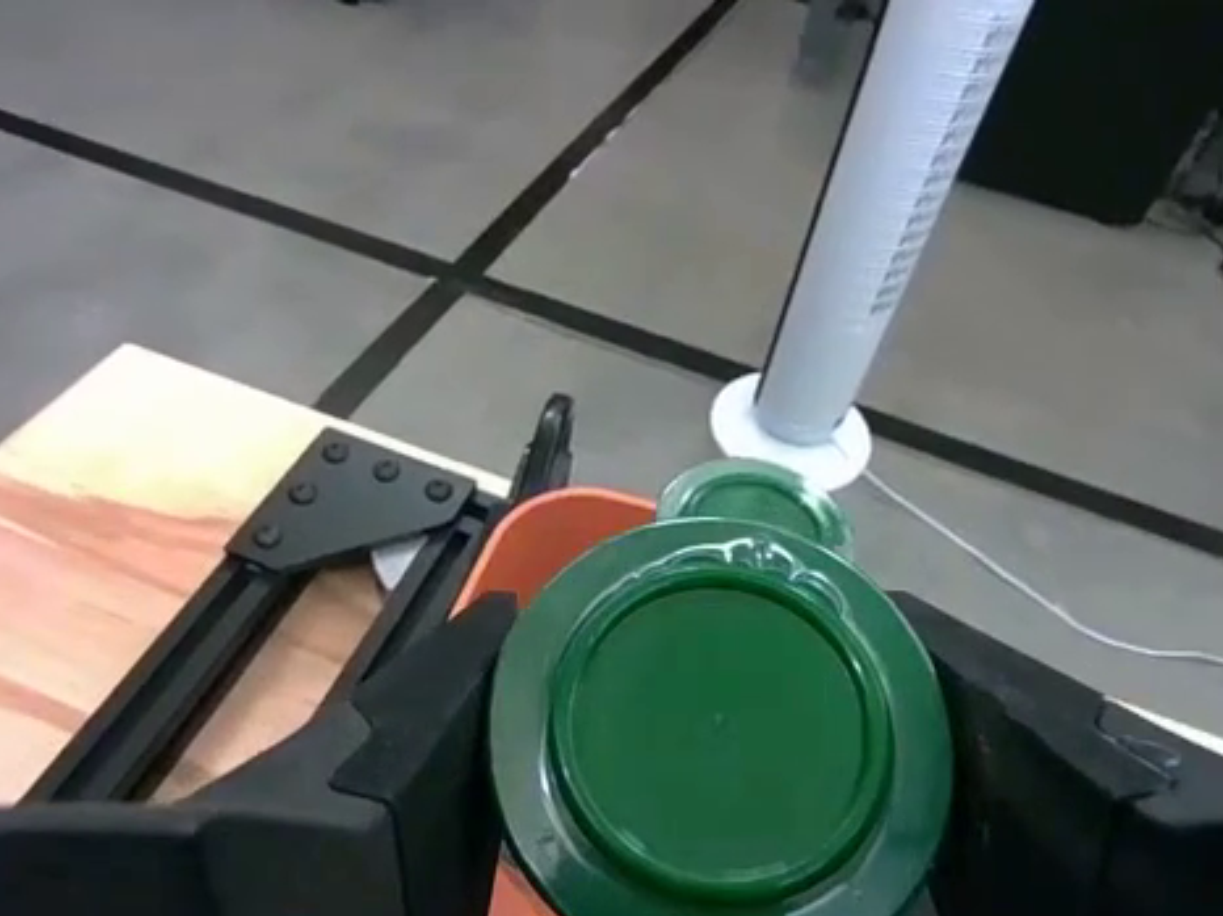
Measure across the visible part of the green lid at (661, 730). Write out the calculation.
Actual size ~ 4.4 cm
Endpoints: (492, 730), (946, 730)
Size in pixels = 946 - 492 = 454 px
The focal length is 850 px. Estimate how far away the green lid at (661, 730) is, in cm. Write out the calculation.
Depth = focal length * actual size / size in pixels = 850 * 4.4 / 454 = 8.2 cm
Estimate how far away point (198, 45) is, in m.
2.33
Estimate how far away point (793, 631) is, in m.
0.08
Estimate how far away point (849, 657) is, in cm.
8.2
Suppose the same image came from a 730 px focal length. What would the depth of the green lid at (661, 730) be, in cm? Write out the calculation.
Depth = focal length * actual size / size in pixels = 730 * 4.4 / 454 = 7.1 cm
